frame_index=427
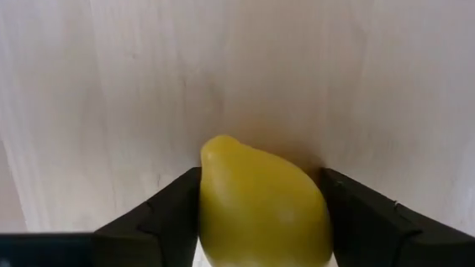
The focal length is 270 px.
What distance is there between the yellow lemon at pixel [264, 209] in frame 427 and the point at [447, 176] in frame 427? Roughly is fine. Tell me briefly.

Roughly 0.08 metres.

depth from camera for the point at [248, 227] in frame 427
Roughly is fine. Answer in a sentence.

It's about 0.08 metres away.

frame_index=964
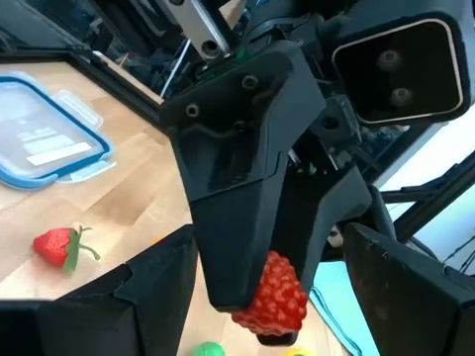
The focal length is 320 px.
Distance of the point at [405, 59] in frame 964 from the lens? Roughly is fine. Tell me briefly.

About 0.13 metres.

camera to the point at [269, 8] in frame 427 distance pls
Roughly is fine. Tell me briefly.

Looks like 0.09 metres.

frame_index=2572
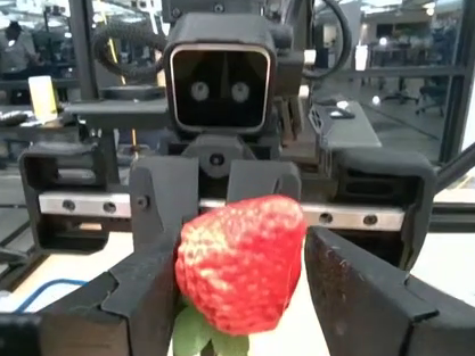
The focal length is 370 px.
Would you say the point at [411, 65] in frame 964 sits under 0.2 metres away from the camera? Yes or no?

yes

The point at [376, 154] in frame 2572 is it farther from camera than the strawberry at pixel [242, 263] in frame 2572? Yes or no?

yes

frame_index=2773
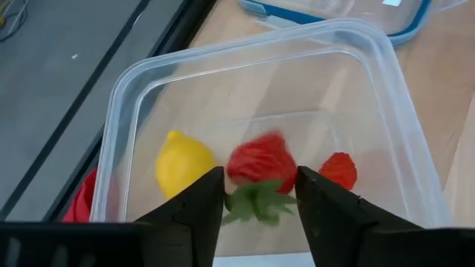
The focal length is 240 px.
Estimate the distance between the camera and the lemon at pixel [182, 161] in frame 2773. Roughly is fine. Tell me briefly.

0.16 metres from the camera.

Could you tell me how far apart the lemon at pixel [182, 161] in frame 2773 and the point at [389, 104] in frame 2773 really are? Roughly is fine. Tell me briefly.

Somewhere around 0.12 metres.

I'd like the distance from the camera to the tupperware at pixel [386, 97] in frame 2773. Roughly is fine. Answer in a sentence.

I'd say 0.12 metres.

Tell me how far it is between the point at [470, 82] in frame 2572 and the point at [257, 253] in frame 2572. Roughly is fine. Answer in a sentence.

It comes to 3.66 metres.

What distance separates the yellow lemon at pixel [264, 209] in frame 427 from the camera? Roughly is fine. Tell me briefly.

Looks like 0.08 metres.

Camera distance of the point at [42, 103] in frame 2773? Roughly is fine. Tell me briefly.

1.54 metres, roughly.

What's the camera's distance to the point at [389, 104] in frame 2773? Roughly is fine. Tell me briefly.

Maybe 0.11 metres.

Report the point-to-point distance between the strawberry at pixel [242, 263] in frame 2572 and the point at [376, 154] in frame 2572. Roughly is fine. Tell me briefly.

~0.11 metres

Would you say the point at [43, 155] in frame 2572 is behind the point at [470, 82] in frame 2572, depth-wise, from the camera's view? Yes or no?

no

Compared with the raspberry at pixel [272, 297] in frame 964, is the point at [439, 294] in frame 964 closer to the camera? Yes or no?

yes

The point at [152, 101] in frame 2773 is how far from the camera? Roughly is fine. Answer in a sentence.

It's about 0.23 metres away.

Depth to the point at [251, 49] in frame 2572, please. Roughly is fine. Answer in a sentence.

I'd estimate 0.15 metres.

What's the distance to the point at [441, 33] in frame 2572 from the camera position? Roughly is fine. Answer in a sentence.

Its depth is about 3.22 metres.

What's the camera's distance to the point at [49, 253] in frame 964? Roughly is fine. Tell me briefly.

Around 0.26 metres.

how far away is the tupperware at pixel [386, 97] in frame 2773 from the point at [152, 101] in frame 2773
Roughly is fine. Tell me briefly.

Approximately 0.19 metres.

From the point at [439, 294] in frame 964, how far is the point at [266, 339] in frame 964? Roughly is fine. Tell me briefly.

Around 0.05 metres.

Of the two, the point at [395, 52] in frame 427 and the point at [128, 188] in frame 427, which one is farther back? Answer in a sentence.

The more distant is the point at [128, 188] in frame 427.

